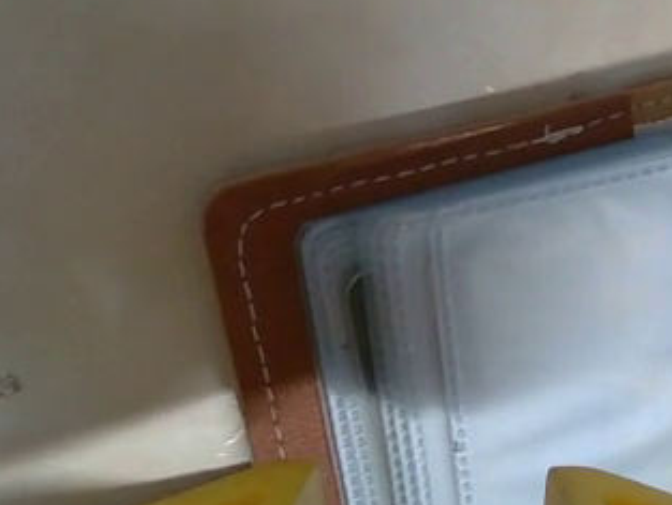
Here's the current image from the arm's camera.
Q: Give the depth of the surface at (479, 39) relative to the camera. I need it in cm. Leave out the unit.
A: 10.2
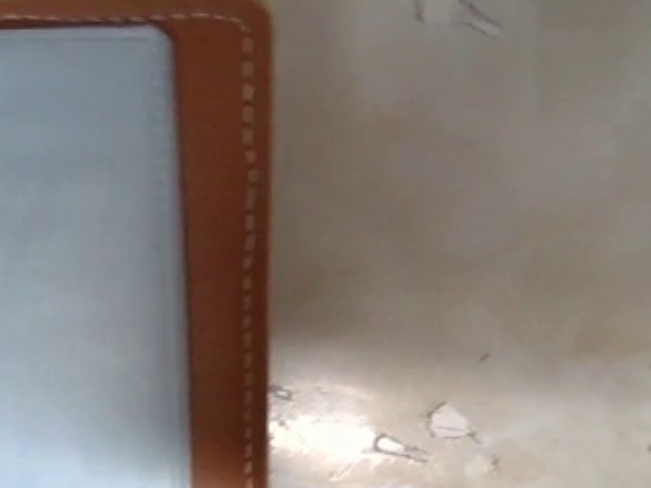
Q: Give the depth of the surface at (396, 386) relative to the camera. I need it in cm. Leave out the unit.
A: 14.1
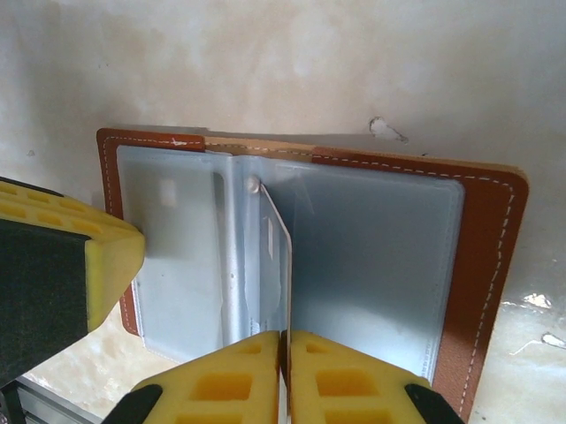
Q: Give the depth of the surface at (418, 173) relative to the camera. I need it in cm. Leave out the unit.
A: 9.9
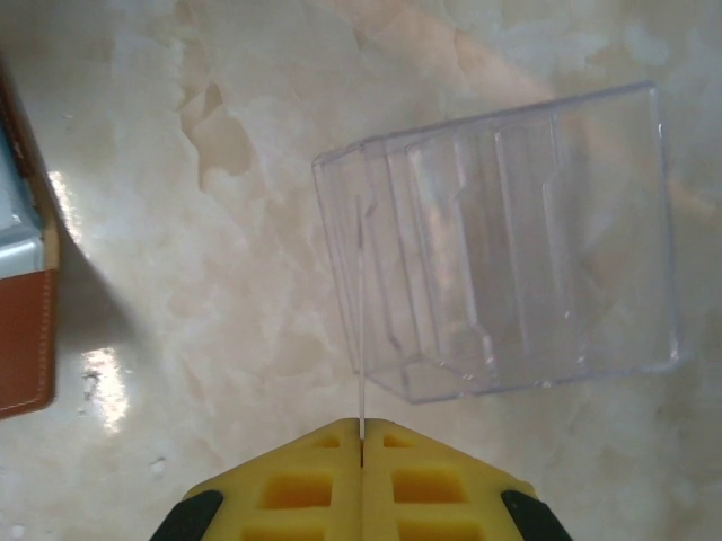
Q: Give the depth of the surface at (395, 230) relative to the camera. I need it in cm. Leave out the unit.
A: 20.9
